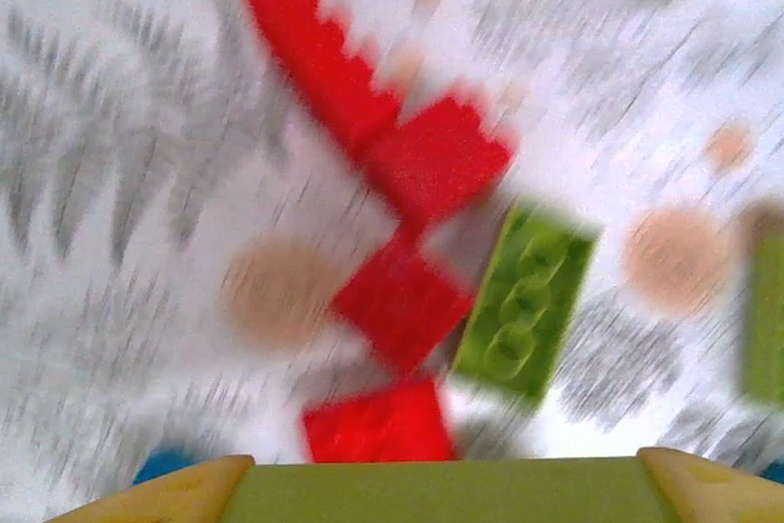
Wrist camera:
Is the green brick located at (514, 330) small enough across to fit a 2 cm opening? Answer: No.
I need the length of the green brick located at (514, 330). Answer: around 6.0 cm
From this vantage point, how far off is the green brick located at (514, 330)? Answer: Close to 18.2 cm.
